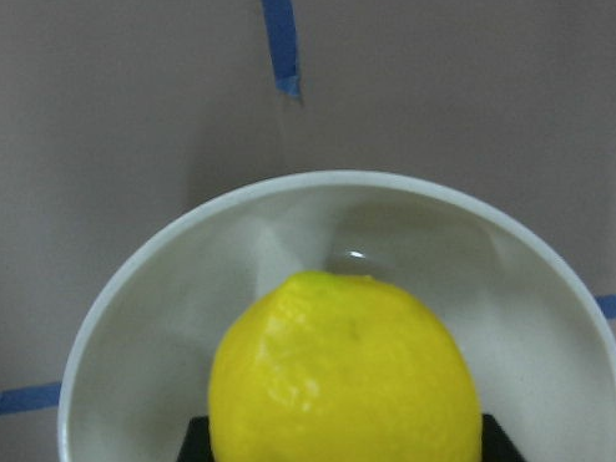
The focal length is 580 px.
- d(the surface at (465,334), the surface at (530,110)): 8.2 centimeters
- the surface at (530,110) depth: 20.2 centimeters
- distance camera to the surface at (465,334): 21.1 centimeters
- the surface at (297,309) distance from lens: 14.4 centimeters
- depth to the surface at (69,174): 21.0 centimeters
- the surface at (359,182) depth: 18.8 centimeters
